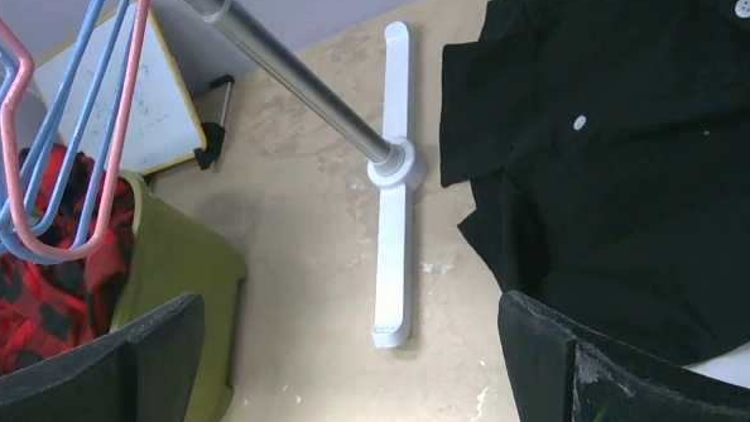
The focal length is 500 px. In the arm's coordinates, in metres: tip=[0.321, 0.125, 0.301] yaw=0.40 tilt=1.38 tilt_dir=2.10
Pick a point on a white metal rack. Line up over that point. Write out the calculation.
White metal rack: at (386, 255)
Going straight down, the gripper lands at: (564, 411)
Gap right in the picture ≈ -0.131 m
Gap up in the picture ≈ 0.151 m
Picture right, in the arm's axes = (cos(yaw), sin(yaw)) = (cos(0.40), sin(0.40)) = (0.921, 0.389)
Picture up, in the arm's axes = (-sin(yaw), cos(yaw)) = (-0.389, 0.921)
Move = gap right * picture right + gap up * picture up = -0.131 * (0.921, 0.389) + 0.151 * (-0.389, 0.921) = (-0.179, 0.088) m
Goal = tip + move = (0.321, 0.125) + (-0.179, 0.088) = (0.142, 0.213) m
Distance to move = sqrt((-0.179)^2 + 0.088^2) = 0.199 m
Lined up already (within 0.02 m)? 0.199 >= 0.02, so no
